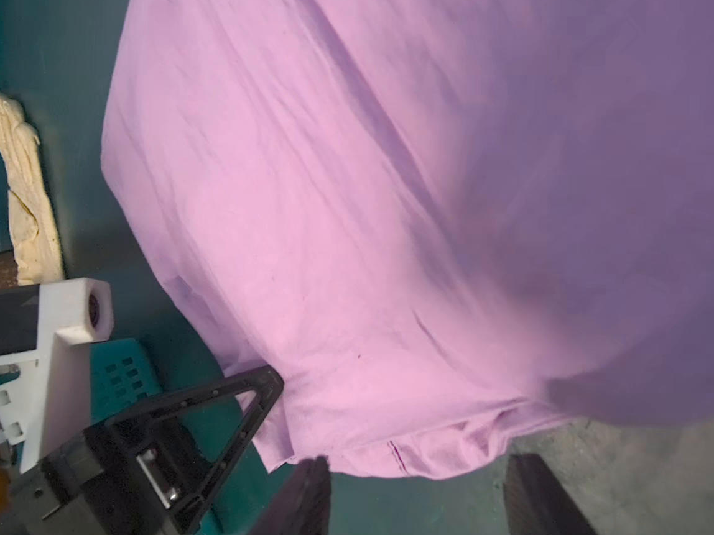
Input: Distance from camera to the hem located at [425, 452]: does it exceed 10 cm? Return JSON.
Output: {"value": true}
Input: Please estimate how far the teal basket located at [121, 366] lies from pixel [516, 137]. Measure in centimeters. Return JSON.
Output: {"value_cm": 40.2}
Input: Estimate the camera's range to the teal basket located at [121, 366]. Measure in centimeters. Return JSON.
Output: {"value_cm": 40.3}
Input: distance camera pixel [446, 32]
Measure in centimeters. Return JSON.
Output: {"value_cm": 11.6}
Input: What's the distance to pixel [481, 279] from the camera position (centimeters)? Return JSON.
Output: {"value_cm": 13.1}
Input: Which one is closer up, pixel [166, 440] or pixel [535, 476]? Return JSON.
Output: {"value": "pixel [535, 476]"}
